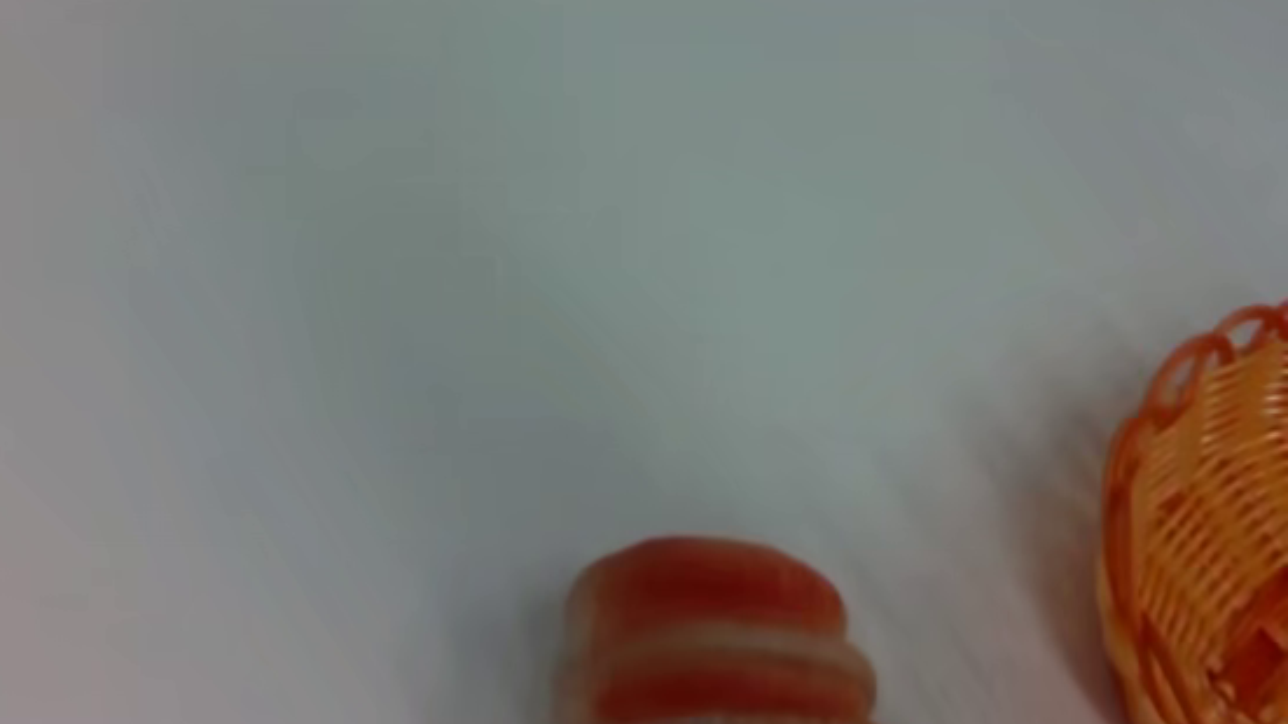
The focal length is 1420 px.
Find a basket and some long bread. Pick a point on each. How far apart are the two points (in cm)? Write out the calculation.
Basket: at (1207, 535), depth: about 33.1 cm
Long bread: at (723, 671), depth: about 24.4 cm
Offset in the image plane: about 12.3 cm
Depth offset = 33.1 - 24.4 = 8.7 cm
Straight-line distance = sqrt(offset in the image plane^2 + depth offset^2) = sqrt(12.3^2 + 8.7^2) = 15.1 cm
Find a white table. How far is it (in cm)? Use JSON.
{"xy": [496, 258], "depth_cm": 33.8}
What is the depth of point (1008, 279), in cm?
39.3
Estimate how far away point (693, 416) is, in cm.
32.9
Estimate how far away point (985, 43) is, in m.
0.458
